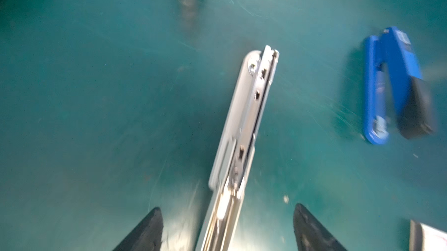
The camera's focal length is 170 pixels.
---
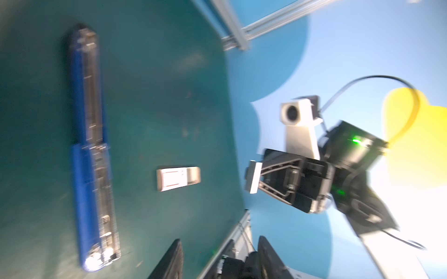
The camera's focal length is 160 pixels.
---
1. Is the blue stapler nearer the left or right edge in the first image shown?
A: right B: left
A
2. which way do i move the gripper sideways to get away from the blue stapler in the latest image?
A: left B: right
B
